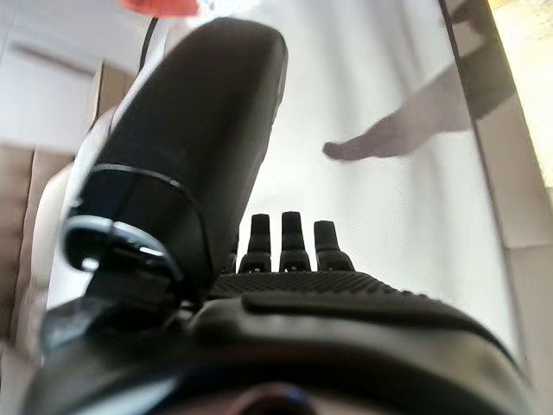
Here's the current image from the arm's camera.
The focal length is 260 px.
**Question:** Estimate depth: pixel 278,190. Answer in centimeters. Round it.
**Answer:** Pixel 278,190 is at a depth of 32 centimeters.

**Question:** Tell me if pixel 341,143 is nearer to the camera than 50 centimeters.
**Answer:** Yes

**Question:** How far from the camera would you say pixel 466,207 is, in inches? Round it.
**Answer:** From the viewpoint of this photo, pixel 466,207 is 11 inches away.

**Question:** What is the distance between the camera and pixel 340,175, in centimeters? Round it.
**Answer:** From the lens, pixel 340,175 is about 29 centimeters away.

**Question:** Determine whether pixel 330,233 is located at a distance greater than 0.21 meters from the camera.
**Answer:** No

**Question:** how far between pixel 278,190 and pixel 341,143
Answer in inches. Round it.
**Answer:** Measured point to point, pixel 278,190 and pixel 341,143 are 3 inches apart.

